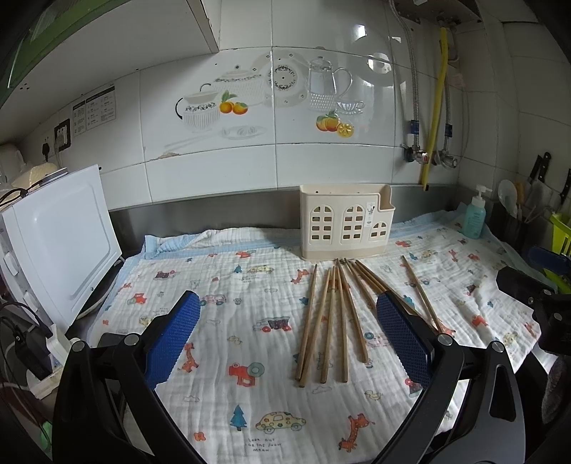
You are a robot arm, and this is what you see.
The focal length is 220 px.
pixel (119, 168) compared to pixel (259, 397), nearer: pixel (259, 397)
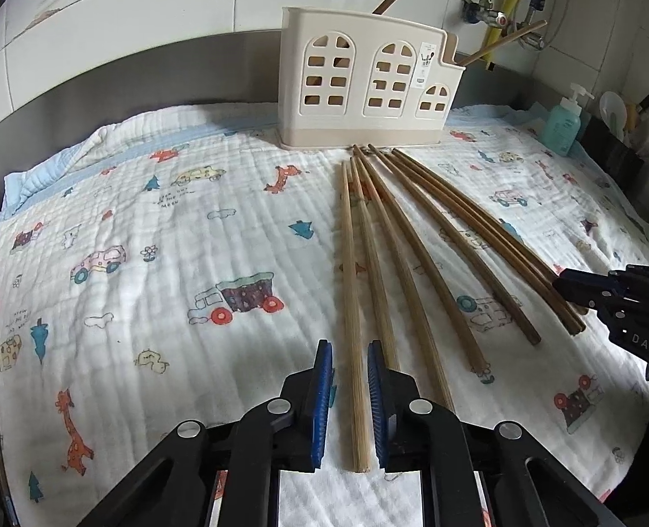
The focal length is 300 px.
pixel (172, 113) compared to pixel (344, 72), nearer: pixel (344, 72)
